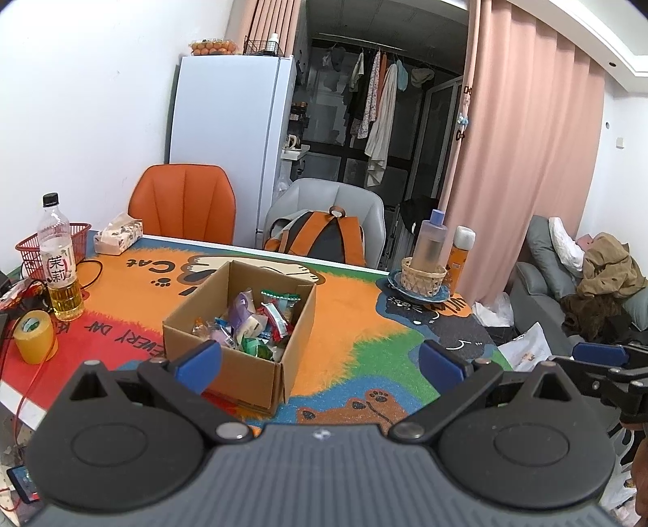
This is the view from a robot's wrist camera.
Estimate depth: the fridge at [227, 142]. about 4.1 feet
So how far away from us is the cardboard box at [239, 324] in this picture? about 1.3 feet
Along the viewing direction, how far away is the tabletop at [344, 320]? about 1.9 feet
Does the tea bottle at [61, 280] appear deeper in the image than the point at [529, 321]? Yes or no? no
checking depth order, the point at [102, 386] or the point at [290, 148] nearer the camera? the point at [102, 386]
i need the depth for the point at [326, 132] about 11.0 feet
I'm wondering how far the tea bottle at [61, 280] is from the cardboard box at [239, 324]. about 1.1 feet
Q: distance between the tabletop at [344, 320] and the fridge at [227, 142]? about 3.5 feet
